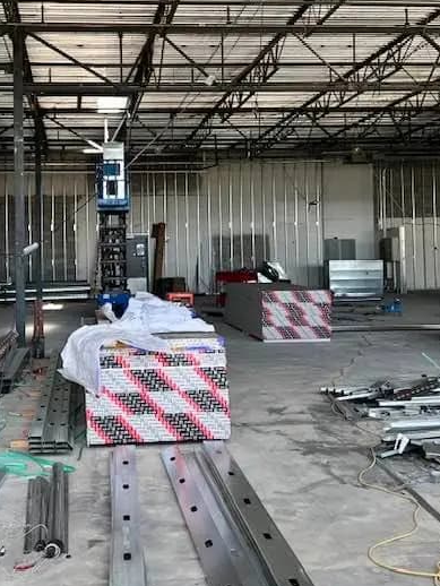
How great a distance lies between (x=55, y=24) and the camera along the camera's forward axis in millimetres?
14526

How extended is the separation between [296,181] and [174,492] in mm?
28957

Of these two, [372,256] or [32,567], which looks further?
[372,256]

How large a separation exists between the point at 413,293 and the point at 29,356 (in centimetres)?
2333

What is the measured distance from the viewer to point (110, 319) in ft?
35.3

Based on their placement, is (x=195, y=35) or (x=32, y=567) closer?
(x=32, y=567)

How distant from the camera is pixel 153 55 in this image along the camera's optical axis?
1796 centimetres

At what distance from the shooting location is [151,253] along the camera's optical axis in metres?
32.1

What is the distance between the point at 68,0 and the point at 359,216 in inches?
916

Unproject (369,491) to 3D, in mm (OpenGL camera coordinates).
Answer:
(1275, -1700, -6601)

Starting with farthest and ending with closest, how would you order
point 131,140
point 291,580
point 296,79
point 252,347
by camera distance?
point 131,140 > point 296,79 > point 252,347 > point 291,580

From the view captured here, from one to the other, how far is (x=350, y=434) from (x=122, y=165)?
8637mm

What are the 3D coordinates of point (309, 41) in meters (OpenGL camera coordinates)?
(2.23, 6.29, -17.72)

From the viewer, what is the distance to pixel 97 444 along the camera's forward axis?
25.7 ft

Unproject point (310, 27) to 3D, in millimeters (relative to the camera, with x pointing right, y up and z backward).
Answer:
(2049, 5996, -16012)

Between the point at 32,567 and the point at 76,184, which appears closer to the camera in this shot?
the point at 32,567

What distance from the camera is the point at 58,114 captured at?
23532mm

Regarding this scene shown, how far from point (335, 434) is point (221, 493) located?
104 inches

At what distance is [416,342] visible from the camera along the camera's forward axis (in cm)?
1678

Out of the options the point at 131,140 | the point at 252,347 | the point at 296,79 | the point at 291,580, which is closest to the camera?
the point at 291,580

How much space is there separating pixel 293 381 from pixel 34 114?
489 inches

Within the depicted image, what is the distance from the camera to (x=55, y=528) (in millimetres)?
5346

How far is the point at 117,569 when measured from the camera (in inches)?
183
